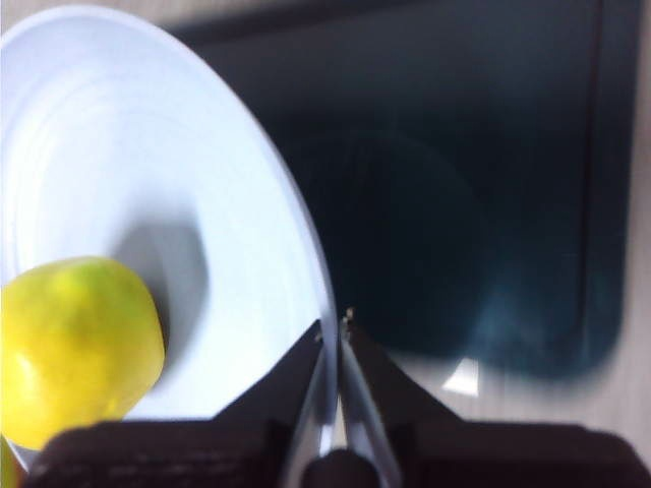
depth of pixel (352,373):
0.103 m.
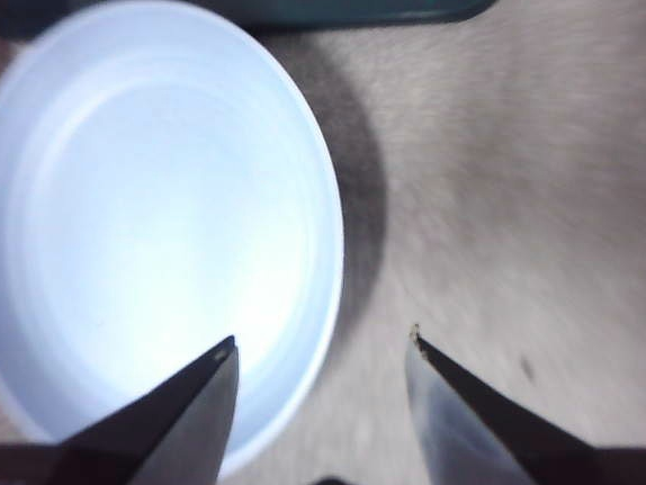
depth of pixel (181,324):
0.236 m.
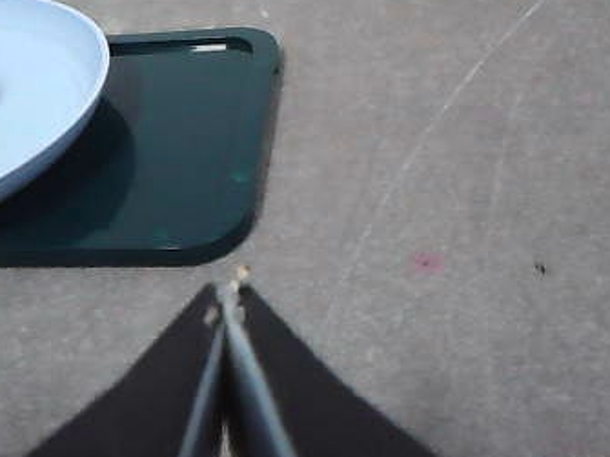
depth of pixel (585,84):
0.365 m.
